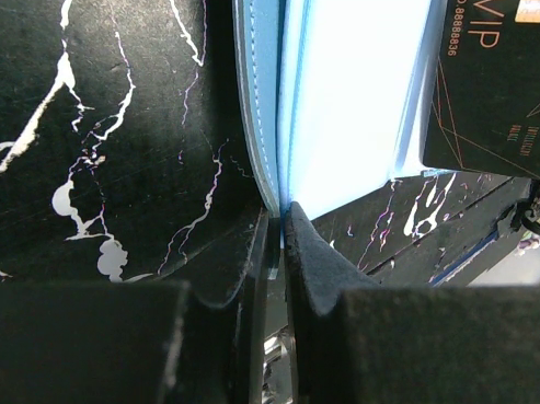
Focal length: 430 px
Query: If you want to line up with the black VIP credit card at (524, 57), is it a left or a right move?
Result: right
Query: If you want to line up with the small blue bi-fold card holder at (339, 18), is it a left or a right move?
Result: right
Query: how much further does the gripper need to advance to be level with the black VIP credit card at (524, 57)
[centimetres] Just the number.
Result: 3.6
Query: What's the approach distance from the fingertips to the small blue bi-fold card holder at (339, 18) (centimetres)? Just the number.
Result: 1.8
